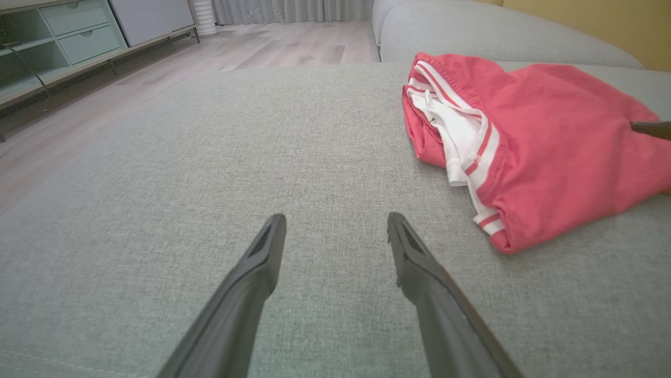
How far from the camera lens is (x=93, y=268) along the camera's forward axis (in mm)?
155

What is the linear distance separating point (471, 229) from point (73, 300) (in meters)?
0.241

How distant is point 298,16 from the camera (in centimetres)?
314.2

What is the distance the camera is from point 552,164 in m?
0.160

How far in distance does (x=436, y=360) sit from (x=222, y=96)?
0.354m

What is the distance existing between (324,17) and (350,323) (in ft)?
12.440

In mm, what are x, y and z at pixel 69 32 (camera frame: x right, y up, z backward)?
(-1470, 931, -1311)

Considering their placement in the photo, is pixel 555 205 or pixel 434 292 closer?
pixel 434 292

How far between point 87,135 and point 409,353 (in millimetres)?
1513

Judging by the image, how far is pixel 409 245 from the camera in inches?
3.52

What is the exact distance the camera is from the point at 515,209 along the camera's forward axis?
144 millimetres

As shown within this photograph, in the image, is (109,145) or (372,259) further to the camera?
(109,145)

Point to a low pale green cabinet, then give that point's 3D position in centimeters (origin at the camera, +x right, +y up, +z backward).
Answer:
(58, 42), at (-148.1, 85.0, -126.4)

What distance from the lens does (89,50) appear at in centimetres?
143.7

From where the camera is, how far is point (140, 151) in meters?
0.239

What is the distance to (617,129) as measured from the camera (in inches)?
6.76

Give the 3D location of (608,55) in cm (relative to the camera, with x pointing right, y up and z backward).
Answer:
(62.9, 33.6, -54.9)

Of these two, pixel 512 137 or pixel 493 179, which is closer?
pixel 493 179
